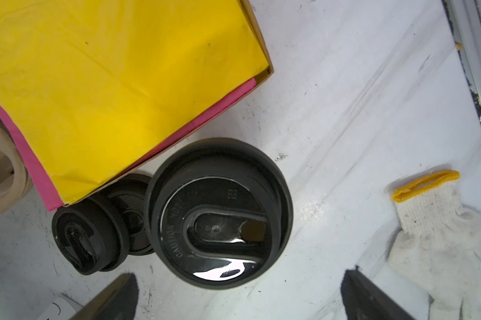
Moving the lidded cup located at (219, 215) toward the spare lids located at (98, 236): is that a move to the left or to the right in this view?
left
Moving the gripper 6 centimeters ahead, are its fingertips carried past the lidded cup located at (219, 215)? (Y/N)
Y
The lidded cup located at (219, 215) stays put; to reach it, must the spare lids located at (98, 236) move farther from the camera or closer to it?
closer
